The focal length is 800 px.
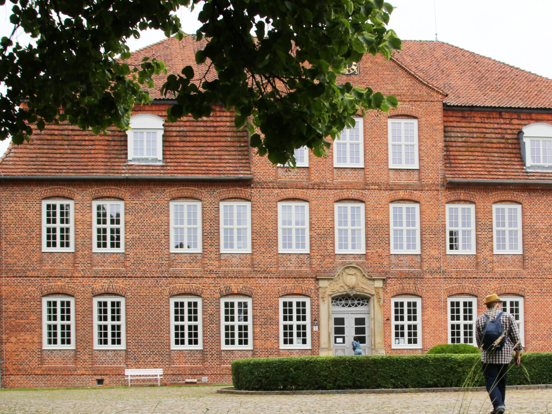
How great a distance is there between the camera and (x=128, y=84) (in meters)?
9.25

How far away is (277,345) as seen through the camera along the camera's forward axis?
2654 cm

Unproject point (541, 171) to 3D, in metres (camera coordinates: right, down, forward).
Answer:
(9.37, -1.25, 27.55)

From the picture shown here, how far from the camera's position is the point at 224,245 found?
88.6 feet

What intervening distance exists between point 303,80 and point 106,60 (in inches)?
116

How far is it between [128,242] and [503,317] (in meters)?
17.7

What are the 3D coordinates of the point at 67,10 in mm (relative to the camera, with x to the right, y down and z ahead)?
(-2112, -2002, 8408)

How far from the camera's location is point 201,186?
2714cm

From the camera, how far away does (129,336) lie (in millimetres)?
26481

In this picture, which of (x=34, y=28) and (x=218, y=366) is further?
(x=218, y=366)

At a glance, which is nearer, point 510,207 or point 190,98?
point 190,98

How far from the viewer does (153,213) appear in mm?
26980

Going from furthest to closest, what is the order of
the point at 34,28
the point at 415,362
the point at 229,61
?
the point at 415,362 → the point at 34,28 → the point at 229,61

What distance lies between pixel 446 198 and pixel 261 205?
6377 millimetres

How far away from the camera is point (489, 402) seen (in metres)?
13.1

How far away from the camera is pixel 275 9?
20.8 feet

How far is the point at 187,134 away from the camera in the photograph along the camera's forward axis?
90.9ft

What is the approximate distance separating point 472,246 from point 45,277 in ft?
47.3

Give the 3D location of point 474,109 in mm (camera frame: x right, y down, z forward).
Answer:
(7083, -3504, 28110)

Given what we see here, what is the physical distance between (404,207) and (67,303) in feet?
38.4

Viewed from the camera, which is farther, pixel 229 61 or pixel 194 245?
pixel 194 245

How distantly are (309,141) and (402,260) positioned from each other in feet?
66.9

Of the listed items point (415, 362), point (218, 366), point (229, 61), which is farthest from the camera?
point (218, 366)
